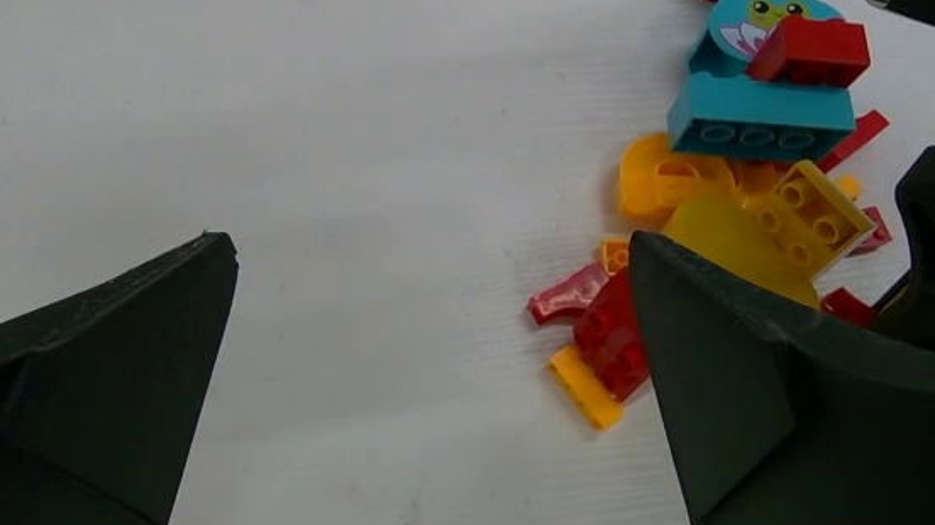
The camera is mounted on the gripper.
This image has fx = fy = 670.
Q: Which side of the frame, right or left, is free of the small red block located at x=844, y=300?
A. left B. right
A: A
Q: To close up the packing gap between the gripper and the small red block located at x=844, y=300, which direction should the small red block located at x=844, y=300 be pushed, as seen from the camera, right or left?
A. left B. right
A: A
